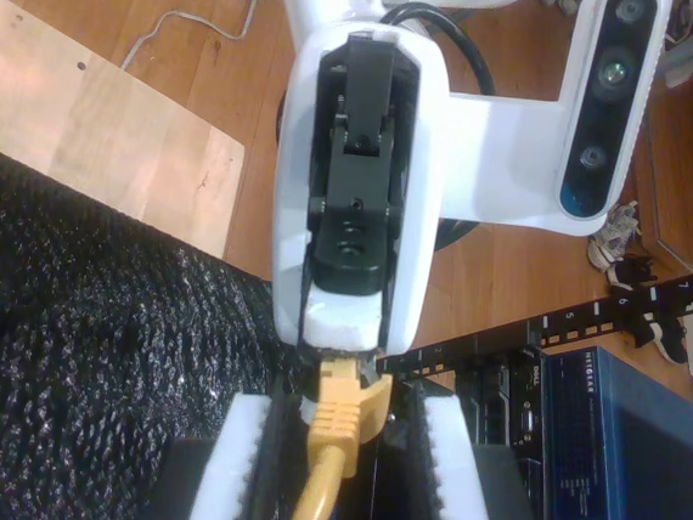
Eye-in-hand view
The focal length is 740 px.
The estimated depth of the surface at 472,261 from the camera is 234 cm.
The estimated depth of the surface at 175,210 from the camera is 70 cm.
The estimated depth of the surface at 79,21 from the camera is 159 cm.
The estimated depth of the surface at 491,331 from the camera is 61 cm.
The estimated depth of the surface at 113,156 from the camera is 67 cm.
The estimated depth of the surface at 629,210 from the camera is 314 cm.
The camera is separated from the surface at 634,385 by 57 cm.
